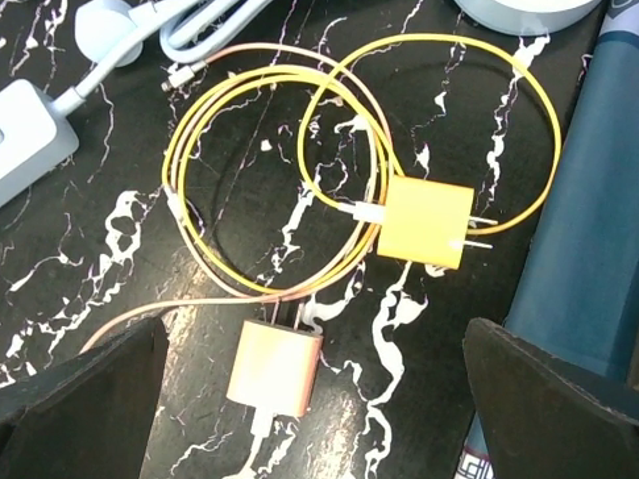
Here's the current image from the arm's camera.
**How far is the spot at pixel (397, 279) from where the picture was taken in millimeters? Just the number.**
285

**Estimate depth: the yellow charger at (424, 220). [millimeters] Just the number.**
258

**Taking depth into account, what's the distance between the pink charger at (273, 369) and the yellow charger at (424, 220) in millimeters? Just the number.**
108

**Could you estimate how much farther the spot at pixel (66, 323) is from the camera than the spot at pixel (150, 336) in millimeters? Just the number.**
172

